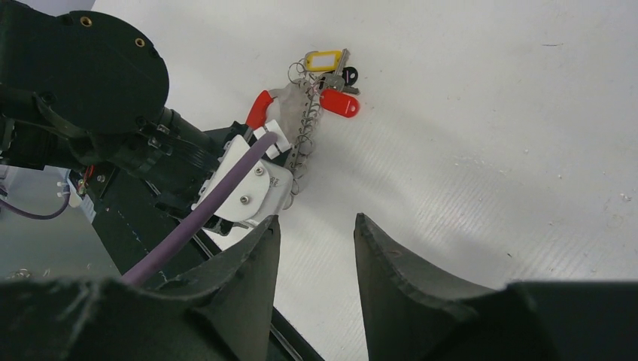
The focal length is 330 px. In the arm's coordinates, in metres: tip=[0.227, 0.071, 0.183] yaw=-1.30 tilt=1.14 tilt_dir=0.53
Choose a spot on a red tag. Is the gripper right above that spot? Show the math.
Red tag: pixel (338, 101)
Where the gripper would land: (409, 233)
Offset right in the picture ≈ -0.066 m
Offset up in the picture ≈ 0.140 m
Picture right, in the arm's axes = (cos(yaw), sin(yaw)) = (cos(-1.30), sin(-1.30)) = (0.267, -0.964)
Picture up, in the arm's axes = (-sin(yaw), cos(yaw)) = (0.964, 0.267)
Move = offset right · picture right + offset up · picture up = -0.066 · (0.267, -0.964) + 0.140 · (0.964, 0.267) = (0.117, 0.101) m
New position = tip + move = (0.227, 0.071) + (0.117, 0.101) = (0.344, 0.172) m
Length of the move = √(0.117² + 0.101²) = 0.155 m
Lined up (within 0.02 m)? 0.155 ≥ 0.02, so no
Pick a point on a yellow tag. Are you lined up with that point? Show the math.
Yellow tag: pixel (322, 60)
Where the gripper would land: (409, 233)
Offset right in the picture ≈ -0.086 m
Offset up in the picture ≈ 0.197 m
Picture right, in the arm's axes = (cos(yaw), sin(yaw)) = (cos(-1.30), sin(-1.30)) = (0.267, -0.964)
Picture up, in the arm's axes = (-sin(yaw), cos(yaw)) = (0.964, 0.267)
Move = offset right · picture right + offset up · picture up = -0.086 · (0.267, -0.964) + 0.197 · (0.964, 0.267) = (0.167, 0.136) m
New position = tip + move = (0.227, 0.071) + (0.167, 0.136) = (0.394, 0.207) m
Length of the move = √(0.167² + 0.136²) = 0.215 m
Lined up (within 0.02 m)? 0.215 ≥ 0.02, so no
